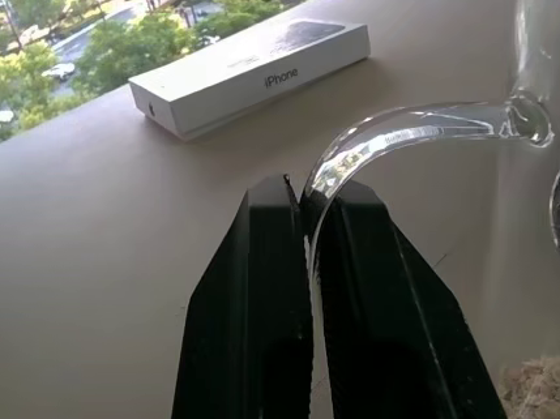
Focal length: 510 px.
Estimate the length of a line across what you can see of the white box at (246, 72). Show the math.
True size: about 18.3 cm
Edge pixels: (146, 115), (360, 24)
Apparent size = sqrt((360 - 146)^2 + (115 - 24)^2) = 233 px
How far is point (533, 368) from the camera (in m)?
0.135
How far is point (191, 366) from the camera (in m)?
0.061
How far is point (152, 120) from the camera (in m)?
0.404
